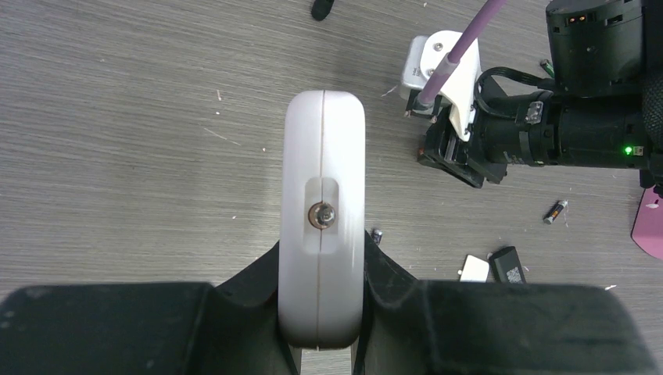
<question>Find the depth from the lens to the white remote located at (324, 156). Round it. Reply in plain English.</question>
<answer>The estimated depth of the white remote located at (324, 156) from the camera is 3 inches.</answer>
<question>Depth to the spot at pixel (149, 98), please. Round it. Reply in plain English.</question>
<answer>The scene depth at the spot at pixel (149, 98) is 12 inches.</answer>
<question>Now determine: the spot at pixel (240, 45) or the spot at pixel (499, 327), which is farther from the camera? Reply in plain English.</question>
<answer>Of the spot at pixel (240, 45) and the spot at pixel (499, 327), the camera is farther from the spot at pixel (240, 45).</answer>
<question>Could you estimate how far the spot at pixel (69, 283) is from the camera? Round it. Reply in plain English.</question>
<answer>In camera coordinates, the spot at pixel (69, 283) has a depth of 11 inches.</answer>
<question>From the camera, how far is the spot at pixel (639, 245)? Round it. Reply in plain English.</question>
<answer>In camera coordinates, the spot at pixel (639, 245) has a depth of 20 inches.</answer>
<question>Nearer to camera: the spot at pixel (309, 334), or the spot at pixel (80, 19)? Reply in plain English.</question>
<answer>Measured from the camera, the closer of the spot at pixel (309, 334) and the spot at pixel (80, 19) is the spot at pixel (309, 334).</answer>
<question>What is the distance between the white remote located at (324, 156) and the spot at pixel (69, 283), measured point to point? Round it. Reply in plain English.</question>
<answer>The straight-line distance between the white remote located at (324, 156) and the spot at pixel (69, 283) is 12 inches.</answer>
